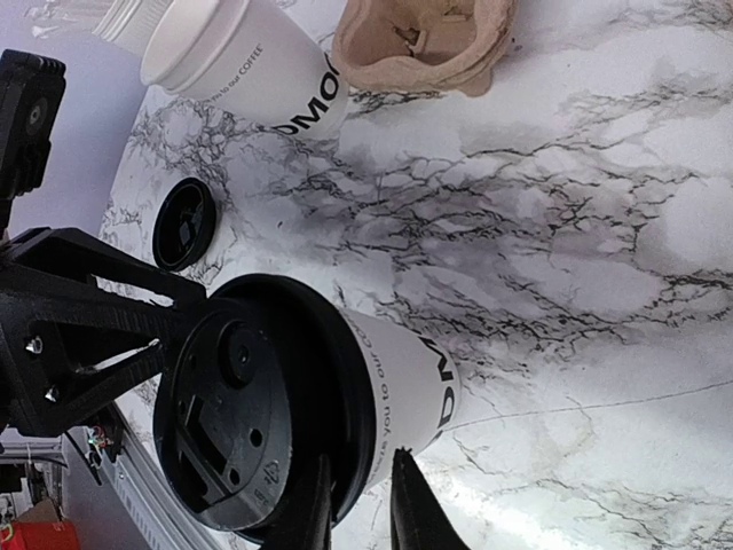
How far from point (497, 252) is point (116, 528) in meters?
0.60

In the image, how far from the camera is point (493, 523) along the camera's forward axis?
16.2 cm

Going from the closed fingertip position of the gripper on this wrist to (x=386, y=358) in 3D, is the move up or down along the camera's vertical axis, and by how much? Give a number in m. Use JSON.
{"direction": "up", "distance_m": 0.025}

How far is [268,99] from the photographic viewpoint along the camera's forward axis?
0.22 metres

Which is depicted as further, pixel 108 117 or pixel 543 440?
pixel 108 117

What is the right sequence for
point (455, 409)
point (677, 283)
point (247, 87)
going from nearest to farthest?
point (677, 283) → point (455, 409) → point (247, 87)

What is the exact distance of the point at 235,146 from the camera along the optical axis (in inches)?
13.40

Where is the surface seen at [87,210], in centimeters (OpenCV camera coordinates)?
(-45.8, -10.4, 56.0)

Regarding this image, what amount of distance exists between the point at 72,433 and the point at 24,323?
24.89 inches

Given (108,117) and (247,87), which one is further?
(108,117)

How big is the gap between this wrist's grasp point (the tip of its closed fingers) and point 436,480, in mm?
114

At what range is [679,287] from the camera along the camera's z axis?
13.3 cm

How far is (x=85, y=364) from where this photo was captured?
5.72 inches

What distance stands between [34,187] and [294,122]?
17.0 centimetres

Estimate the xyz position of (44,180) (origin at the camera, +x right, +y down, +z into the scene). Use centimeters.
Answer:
(-51.1, -14.9, 49.4)

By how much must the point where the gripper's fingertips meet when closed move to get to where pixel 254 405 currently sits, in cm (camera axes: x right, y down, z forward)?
(-2.8, -1.6, 0.6)

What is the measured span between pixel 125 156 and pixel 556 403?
0.65 meters

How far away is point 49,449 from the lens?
0.58m

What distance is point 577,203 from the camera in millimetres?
167

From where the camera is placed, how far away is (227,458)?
105 millimetres

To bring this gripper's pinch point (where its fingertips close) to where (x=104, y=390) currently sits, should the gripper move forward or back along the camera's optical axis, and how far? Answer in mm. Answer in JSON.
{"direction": "forward", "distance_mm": 31}

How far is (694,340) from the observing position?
12.6 cm

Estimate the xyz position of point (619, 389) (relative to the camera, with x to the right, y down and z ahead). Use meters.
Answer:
(0.115, 0.052, 0.143)

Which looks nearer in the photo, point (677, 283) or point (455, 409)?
point (677, 283)

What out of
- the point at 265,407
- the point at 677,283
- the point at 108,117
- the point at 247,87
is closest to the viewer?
the point at 265,407

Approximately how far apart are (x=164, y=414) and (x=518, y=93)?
0.23m

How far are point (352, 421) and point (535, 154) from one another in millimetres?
161
